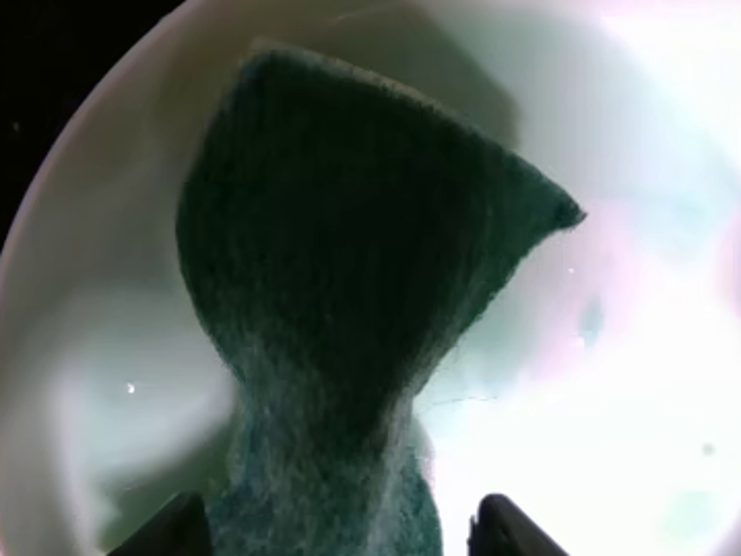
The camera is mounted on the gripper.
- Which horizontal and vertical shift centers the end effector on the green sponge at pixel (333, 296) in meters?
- left by 0.000 m, up by 0.031 m
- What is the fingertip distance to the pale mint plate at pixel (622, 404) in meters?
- 0.088 m
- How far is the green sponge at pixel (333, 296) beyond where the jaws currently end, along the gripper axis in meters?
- 0.011 m
